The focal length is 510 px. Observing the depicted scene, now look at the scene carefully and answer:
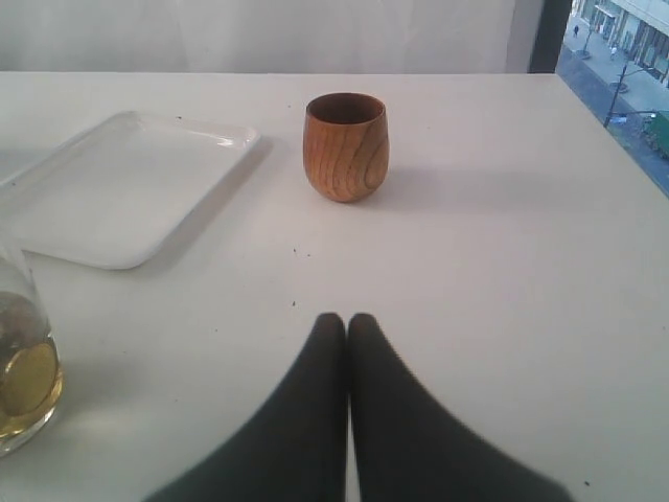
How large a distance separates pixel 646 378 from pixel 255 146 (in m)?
0.395

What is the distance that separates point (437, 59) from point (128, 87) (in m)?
0.420

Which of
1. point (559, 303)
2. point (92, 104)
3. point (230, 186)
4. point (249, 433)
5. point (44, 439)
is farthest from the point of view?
point (92, 104)

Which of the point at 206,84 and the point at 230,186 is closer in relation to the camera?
the point at 230,186

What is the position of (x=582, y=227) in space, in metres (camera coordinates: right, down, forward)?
(0.206, -0.001, 0.428)

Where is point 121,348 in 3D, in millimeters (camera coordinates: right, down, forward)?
(-131, 75, 321)

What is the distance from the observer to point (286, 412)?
0.078 metres

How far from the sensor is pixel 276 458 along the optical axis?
6.5cm

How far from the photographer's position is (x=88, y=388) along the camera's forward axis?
11.70 inches

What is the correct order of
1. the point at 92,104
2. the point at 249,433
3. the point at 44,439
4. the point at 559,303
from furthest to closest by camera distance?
the point at 92,104
the point at 559,303
the point at 44,439
the point at 249,433

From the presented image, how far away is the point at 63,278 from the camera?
0.372 metres

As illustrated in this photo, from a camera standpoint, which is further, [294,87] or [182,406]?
[294,87]

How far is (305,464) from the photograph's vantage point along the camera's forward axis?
63mm

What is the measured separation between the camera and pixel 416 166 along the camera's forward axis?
0.509 metres

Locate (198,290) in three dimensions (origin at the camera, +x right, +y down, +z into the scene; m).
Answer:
(-0.095, 0.044, 0.363)

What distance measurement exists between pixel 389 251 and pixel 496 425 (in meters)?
0.156

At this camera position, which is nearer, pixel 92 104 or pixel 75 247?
pixel 75 247

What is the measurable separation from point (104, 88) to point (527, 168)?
20.67 inches

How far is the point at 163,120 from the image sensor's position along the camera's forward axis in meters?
0.574

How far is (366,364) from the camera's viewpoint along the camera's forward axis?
0.302ft

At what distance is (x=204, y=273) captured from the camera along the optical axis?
378 mm

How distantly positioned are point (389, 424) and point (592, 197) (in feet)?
1.494

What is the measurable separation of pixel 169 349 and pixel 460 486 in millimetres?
291
